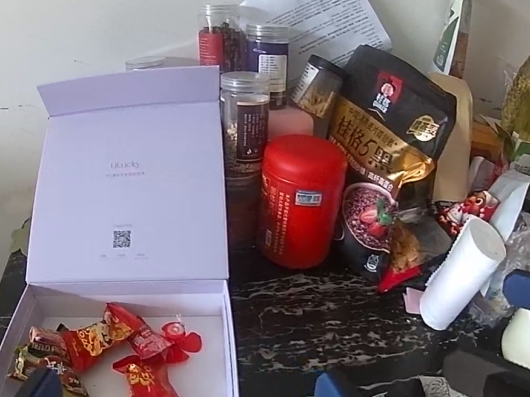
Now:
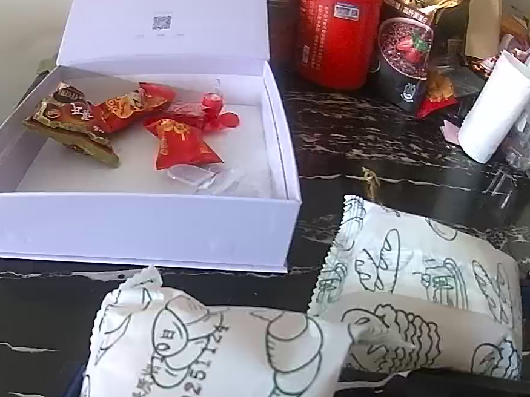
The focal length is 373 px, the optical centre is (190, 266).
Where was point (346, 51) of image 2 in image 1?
[308, 235]
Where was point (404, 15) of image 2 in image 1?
[369, 180]
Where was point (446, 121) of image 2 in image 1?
[408, 289]
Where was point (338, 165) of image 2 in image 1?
[294, 384]
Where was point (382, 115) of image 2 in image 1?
[344, 296]
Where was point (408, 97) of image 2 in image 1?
[371, 267]
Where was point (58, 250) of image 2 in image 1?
out of view
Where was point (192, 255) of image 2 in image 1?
out of view
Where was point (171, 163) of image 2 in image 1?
out of view
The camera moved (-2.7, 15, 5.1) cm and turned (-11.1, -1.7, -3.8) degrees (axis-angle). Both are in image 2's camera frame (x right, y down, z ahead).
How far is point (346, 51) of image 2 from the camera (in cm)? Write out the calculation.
Match in image 1: (308, 235)
Lens distortion: too large to triangulate
Depth: about 36.7 cm
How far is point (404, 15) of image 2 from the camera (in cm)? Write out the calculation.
Match in image 1: (369, 180)
Lens distortion: too large to triangulate
Depth: about 33.3 cm
